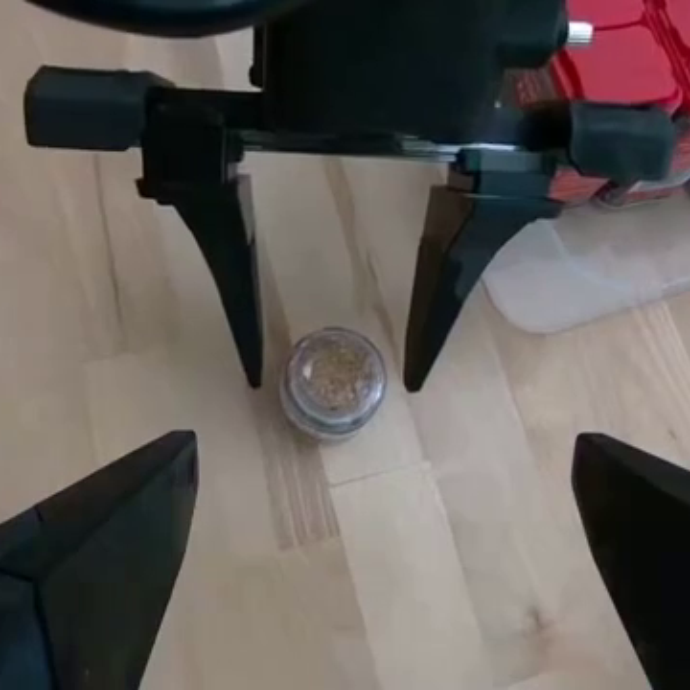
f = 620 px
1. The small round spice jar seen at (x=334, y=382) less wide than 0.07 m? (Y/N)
Y
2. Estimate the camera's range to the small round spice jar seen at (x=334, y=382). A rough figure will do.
It's 23 cm away.
